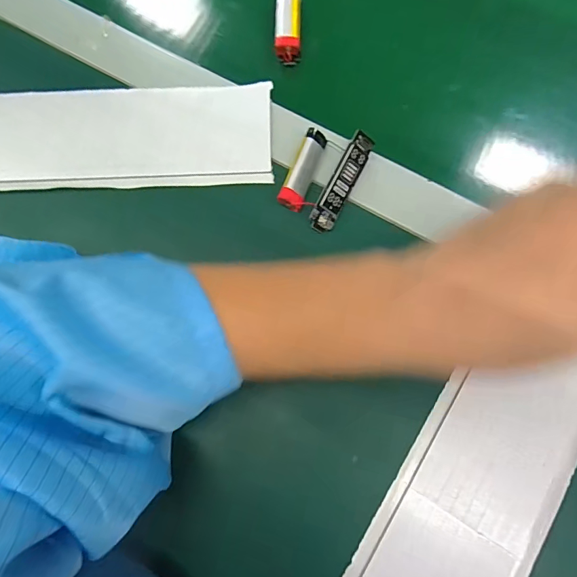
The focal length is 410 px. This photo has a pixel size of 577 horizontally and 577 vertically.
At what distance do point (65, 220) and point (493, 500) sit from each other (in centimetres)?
31.6

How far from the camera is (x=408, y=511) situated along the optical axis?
0.740ft

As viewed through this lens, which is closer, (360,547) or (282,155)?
(360,547)

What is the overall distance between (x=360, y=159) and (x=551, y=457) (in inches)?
8.17

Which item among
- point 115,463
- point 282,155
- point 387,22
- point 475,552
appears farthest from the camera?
point 387,22

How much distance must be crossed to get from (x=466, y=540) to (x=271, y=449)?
0.376ft

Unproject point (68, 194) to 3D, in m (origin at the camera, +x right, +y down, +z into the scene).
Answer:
(-0.149, -0.064, 0.280)

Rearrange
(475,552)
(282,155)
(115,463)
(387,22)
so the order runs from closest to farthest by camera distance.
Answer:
(115,463), (475,552), (282,155), (387,22)

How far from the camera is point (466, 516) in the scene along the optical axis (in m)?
0.224

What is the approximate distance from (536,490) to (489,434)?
0.119ft

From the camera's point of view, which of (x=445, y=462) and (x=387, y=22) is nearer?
(x=445, y=462)

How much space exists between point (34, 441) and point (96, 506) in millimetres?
32

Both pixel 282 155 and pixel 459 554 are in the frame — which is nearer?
pixel 459 554

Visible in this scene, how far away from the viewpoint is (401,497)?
8.94 inches

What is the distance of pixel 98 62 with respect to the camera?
31.2 centimetres

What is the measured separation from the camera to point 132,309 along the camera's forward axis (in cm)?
17.2

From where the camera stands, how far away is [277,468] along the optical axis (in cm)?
24.0

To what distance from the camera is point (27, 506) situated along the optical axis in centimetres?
13.3

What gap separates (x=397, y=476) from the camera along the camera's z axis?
23.2 centimetres

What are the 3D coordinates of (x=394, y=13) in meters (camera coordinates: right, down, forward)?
(0.153, -0.398, 0.595)

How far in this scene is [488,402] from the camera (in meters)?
0.237

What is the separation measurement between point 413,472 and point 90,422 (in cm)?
17.0

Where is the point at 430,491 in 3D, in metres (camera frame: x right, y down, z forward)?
(0.079, 0.113, 0.228)
